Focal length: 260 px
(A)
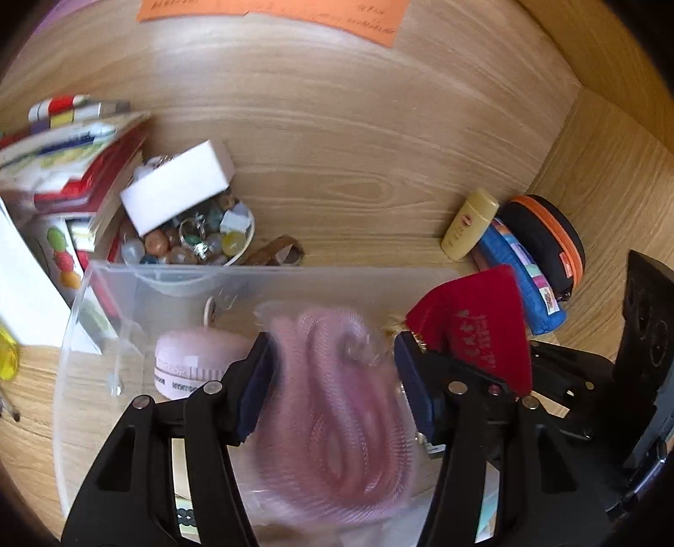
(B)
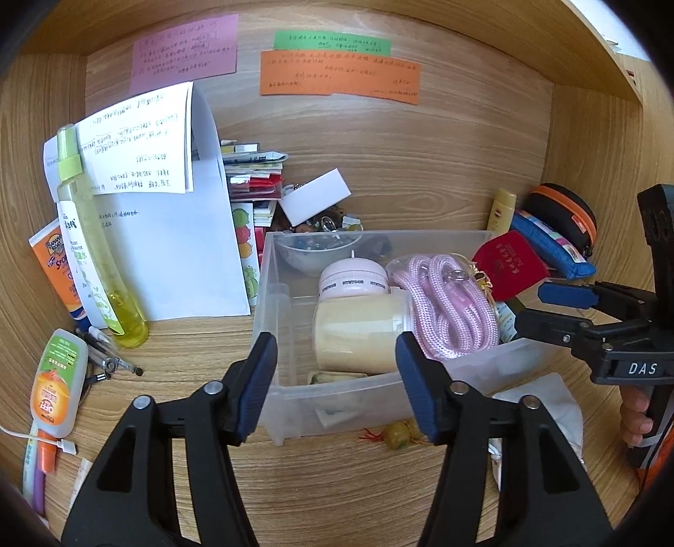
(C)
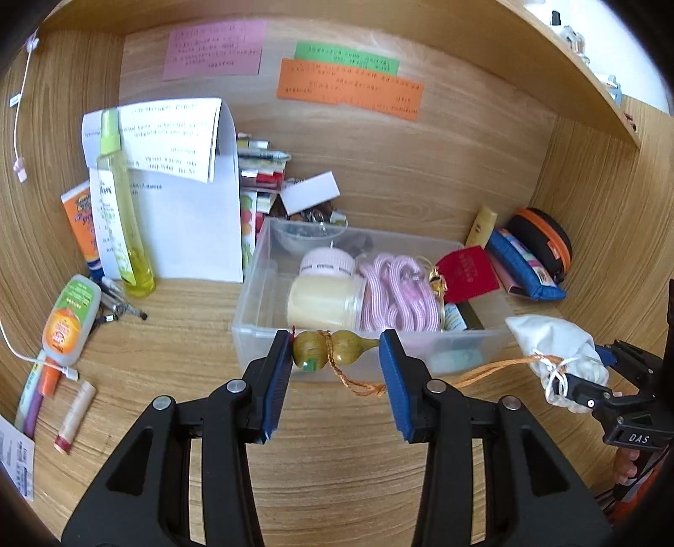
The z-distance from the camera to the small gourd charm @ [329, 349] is 4.6 inches.
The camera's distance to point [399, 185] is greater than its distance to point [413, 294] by 5.7 inches.
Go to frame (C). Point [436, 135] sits 13.8 inches from the camera.
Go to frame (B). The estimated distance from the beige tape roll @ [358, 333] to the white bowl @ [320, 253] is 4.2 inches.
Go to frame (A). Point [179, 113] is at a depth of 5.8 inches.
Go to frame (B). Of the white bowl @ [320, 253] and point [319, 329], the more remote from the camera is the white bowl @ [320, 253].
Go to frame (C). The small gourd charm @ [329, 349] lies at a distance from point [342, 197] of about 12.6 inches.
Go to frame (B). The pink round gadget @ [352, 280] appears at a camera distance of 7.8 inches.
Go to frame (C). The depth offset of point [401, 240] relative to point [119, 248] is 4.2 inches.
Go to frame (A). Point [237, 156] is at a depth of 7.7 inches.
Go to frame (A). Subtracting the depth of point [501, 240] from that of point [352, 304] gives -4.1 inches.
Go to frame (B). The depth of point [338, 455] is 5.6 inches.
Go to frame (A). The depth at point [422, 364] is 3.6 inches.
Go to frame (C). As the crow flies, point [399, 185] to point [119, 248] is 15.9 inches.
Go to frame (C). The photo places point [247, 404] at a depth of 2.8 inches.
